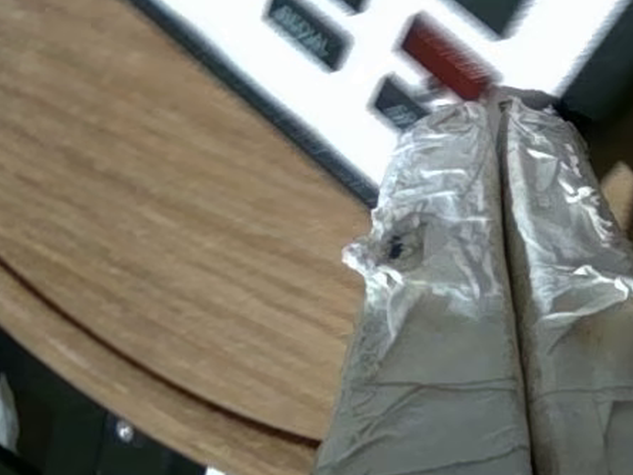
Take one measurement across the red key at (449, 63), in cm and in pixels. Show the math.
True span ≈ 1.3 cm
Edges: (407, 31), (484, 89)
Span in pixels = sqrt((484 - 407)^2 + (89 - 31)^2) = 96 px
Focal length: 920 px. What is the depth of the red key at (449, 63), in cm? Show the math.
Distance from the camera = focal length * true span / span in pixels = 920 * 1.3 / 96 = 12.5 cm
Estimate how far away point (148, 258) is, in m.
0.235
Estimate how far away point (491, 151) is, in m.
0.112
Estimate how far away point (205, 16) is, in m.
0.145
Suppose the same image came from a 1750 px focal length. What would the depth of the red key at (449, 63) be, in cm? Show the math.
Distance from the camera = focal length * true span / span in pixels = 1750 * 1.3 / 96 = 23.7 cm
